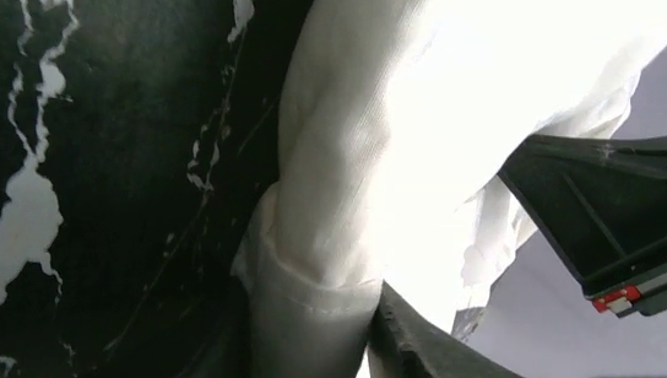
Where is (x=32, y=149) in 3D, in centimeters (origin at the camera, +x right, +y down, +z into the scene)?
(-4.3, -0.6, 7.5)

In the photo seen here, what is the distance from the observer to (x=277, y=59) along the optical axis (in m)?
0.109

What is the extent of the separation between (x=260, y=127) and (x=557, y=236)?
0.625 ft

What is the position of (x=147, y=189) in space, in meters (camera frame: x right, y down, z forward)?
(-0.035, 0.000, 0.099)

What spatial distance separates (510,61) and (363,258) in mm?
86

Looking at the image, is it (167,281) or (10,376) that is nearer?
(10,376)

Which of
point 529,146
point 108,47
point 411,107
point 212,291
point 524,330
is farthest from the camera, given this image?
point 524,330

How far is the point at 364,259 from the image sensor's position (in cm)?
11.6

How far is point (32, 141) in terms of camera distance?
75mm

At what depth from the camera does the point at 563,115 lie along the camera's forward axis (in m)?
0.240

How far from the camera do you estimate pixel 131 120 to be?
0.087 m

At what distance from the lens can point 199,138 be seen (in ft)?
0.336

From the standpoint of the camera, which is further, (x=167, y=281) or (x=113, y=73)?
(x=167, y=281)

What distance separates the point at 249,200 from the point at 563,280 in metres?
0.748

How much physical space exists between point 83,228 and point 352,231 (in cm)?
5.2

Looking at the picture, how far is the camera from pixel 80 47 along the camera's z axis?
0.073 metres

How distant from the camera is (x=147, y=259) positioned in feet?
0.359

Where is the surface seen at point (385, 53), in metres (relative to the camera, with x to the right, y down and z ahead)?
(0.009, -0.024, 0.097)

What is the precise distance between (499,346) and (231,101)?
85.2cm

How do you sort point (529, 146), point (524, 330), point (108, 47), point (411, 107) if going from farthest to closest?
1. point (524, 330)
2. point (529, 146)
3. point (411, 107)
4. point (108, 47)

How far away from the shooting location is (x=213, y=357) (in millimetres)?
92
